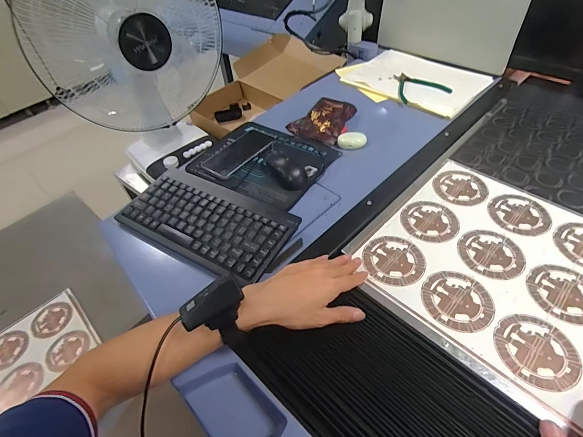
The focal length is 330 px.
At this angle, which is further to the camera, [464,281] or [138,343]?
[464,281]

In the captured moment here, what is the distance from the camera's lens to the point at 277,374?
402 millimetres

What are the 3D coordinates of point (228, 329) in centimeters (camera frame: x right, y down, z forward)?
(-7.2, 12.7, 38.0)

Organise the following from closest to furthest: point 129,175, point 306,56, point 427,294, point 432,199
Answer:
1. point 427,294
2. point 432,199
3. point 129,175
4. point 306,56

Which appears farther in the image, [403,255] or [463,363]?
[403,255]

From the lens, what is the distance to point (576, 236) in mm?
509

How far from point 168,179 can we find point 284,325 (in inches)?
14.82

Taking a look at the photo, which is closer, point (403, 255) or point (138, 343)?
point (138, 343)

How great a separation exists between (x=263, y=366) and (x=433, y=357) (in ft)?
0.674

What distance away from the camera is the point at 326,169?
25.59 inches

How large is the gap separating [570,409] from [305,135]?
0.624 m

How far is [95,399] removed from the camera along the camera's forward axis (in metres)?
0.367

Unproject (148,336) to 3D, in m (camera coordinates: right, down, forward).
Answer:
(-0.171, 0.142, 0.399)

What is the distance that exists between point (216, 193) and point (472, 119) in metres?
0.581

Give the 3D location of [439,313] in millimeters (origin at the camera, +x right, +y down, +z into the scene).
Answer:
(196, 127, 442)

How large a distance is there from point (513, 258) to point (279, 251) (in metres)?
0.346

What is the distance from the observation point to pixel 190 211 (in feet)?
1.862

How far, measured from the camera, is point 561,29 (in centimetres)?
117.1

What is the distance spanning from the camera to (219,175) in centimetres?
66.1

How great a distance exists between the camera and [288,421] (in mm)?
366

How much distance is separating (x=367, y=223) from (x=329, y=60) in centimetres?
127.8

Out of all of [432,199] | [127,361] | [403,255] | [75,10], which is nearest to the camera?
[127,361]

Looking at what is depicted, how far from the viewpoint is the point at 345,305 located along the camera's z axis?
43.5 cm
